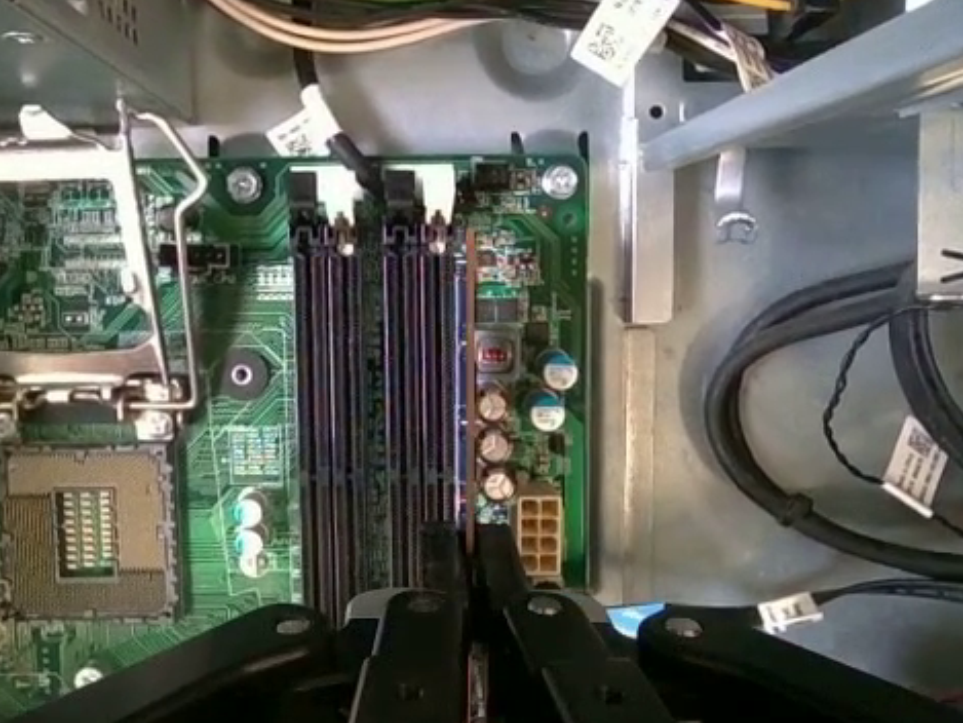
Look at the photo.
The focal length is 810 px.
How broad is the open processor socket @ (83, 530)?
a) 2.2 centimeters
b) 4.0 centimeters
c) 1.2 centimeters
b
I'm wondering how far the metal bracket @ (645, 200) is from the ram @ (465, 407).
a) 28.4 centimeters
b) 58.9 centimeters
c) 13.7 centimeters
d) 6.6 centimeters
d
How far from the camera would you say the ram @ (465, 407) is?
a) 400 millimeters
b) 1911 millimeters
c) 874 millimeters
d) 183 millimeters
d
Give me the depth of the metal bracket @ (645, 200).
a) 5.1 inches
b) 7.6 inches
b
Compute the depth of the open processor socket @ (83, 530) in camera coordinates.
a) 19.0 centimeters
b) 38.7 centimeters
a
